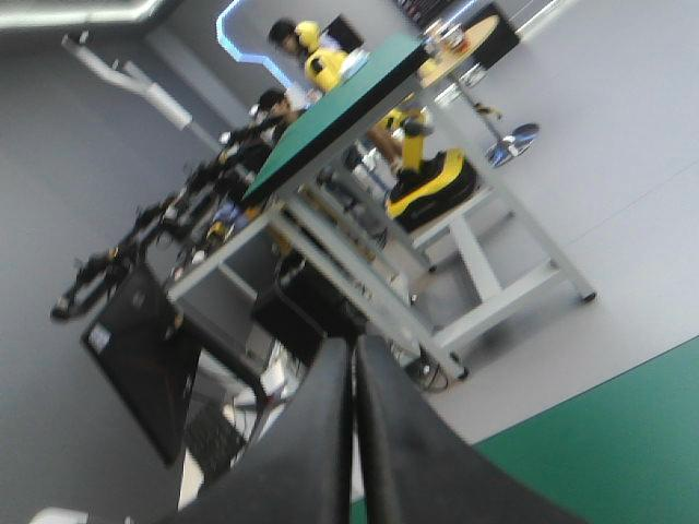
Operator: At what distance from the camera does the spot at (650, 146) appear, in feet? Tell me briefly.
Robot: Estimated at 7.2 feet.
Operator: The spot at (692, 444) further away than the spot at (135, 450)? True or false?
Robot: false
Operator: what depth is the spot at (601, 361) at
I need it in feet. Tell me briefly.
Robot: I'd say 4.9 feet.
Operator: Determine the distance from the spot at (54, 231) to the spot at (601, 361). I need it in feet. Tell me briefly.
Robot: About 8.2 feet.
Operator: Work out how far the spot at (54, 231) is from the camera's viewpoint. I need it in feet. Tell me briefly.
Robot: Looks like 8.9 feet.
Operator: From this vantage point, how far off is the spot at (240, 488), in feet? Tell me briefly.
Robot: The camera is 0.2 feet from the spot at (240, 488).
